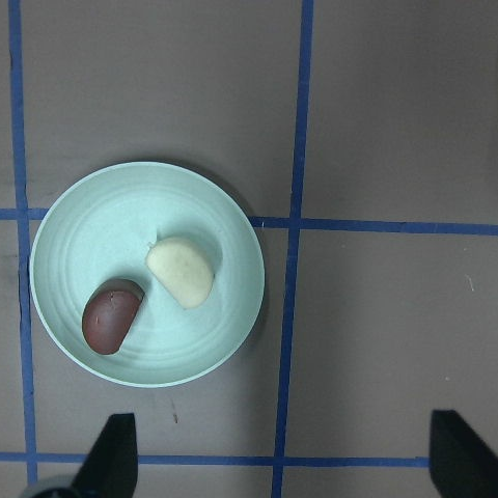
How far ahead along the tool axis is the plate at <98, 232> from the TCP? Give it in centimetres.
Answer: 27.2 centimetres
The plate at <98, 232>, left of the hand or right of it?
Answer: left
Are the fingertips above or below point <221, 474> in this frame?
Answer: above
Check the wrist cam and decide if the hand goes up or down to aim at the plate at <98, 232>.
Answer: up
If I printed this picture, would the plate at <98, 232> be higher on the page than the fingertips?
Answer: yes
